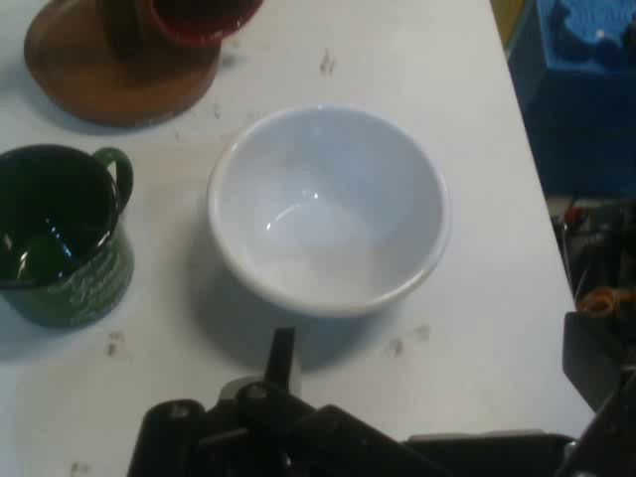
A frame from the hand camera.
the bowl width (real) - 5.4 inches
